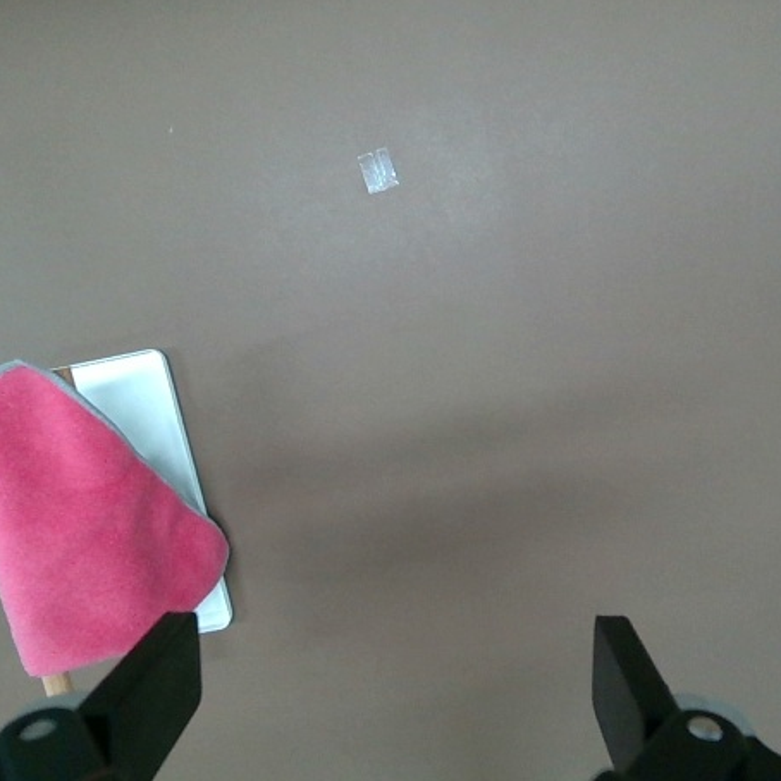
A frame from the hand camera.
Sliding the small white tray @ <129, 386> over to the magenta-red cloth @ <98, 549> would move it in the image in this vertical direction: down.
The correct sideways move for the gripper to line up with the small white tray @ <129, 386> is to the left.
To sit at the horizontal centre of the frame, the magenta-red cloth @ <98, 549> should move right.
